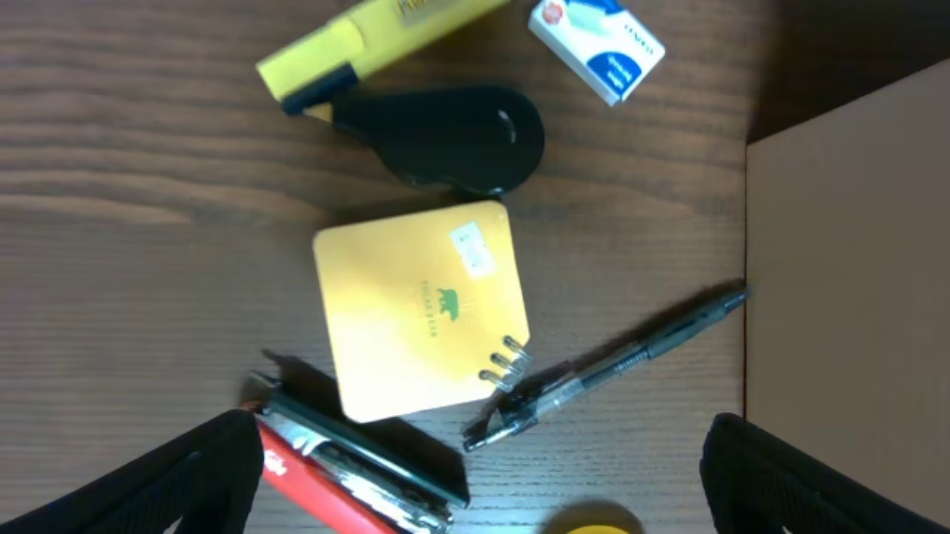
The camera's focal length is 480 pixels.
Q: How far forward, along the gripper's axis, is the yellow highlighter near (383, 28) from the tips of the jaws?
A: 15 cm.
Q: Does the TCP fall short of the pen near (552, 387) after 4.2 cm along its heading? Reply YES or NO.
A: YES.
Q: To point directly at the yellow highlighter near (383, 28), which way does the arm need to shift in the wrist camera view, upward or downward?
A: Up.
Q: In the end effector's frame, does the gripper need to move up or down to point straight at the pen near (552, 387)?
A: Down.
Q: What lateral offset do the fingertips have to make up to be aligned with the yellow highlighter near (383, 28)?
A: 4 cm left.
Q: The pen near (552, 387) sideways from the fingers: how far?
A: 3 cm right.
